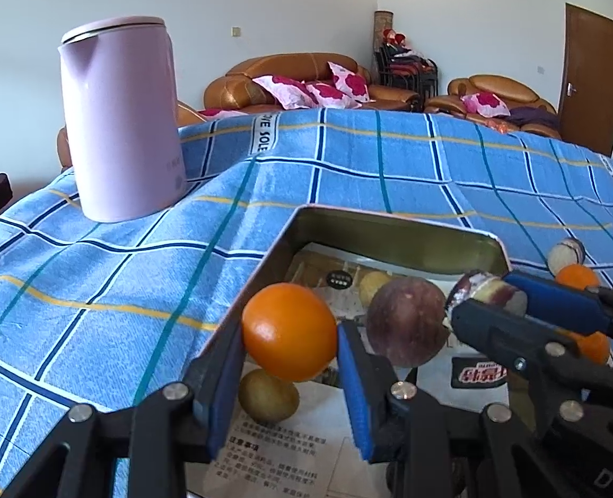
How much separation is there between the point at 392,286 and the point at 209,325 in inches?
4.52

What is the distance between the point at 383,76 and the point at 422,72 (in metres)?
0.512

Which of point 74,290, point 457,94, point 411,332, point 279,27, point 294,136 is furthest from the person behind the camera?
point 457,94

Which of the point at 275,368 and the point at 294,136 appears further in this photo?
the point at 294,136

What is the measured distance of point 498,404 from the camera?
0.220 feet

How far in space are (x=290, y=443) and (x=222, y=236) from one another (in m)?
0.187

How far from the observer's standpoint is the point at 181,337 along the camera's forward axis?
186 mm

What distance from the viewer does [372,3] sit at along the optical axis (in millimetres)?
3412

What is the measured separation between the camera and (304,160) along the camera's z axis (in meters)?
0.369

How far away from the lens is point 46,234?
10.45 inches

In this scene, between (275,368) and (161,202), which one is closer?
(275,368)

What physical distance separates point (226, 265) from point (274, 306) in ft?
0.468

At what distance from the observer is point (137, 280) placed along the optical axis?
22.8 centimetres

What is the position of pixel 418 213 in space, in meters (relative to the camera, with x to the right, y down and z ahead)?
(0.114, -0.035, 0.317)

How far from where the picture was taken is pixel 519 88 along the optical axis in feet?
9.199

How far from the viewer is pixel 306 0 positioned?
8.622 feet

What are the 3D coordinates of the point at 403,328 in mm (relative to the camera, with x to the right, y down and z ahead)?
(47, 38, 149)
